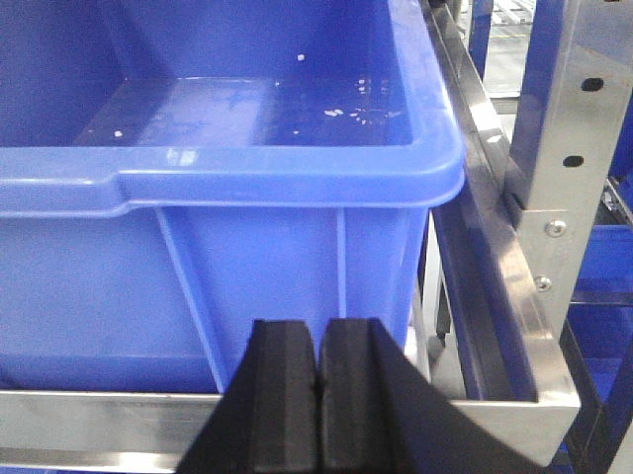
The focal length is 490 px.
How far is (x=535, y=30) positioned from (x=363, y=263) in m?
0.21

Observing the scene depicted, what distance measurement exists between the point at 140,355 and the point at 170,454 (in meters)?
0.08

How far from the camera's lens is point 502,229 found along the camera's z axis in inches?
13.67

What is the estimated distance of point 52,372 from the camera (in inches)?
10.44

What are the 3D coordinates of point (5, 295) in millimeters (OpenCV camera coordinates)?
(-139, 34, 220)

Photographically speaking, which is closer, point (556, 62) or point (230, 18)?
point (556, 62)

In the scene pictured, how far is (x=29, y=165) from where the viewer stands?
16.7 centimetres

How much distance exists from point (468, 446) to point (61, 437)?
0.29 m

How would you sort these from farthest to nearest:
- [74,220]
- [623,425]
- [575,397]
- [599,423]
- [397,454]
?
[599,423] → [623,425] → [575,397] → [74,220] → [397,454]

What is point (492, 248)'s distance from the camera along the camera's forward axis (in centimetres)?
33.5

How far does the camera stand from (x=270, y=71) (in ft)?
1.97

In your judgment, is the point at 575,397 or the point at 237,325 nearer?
the point at 237,325

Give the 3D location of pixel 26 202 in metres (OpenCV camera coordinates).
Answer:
(-0.097, -0.006, 0.165)

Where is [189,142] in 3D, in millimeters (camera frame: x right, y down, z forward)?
(-129, -79, 499)

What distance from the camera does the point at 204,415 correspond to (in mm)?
267

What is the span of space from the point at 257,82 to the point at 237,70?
31mm

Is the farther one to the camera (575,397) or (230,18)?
(230,18)

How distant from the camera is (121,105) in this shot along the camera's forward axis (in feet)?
1.85

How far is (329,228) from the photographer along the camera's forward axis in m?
0.18

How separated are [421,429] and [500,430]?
23.4 centimetres

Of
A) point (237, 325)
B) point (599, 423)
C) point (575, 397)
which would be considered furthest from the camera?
point (599, 423)

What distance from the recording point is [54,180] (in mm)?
161

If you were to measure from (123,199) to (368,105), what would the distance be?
41.3 cm
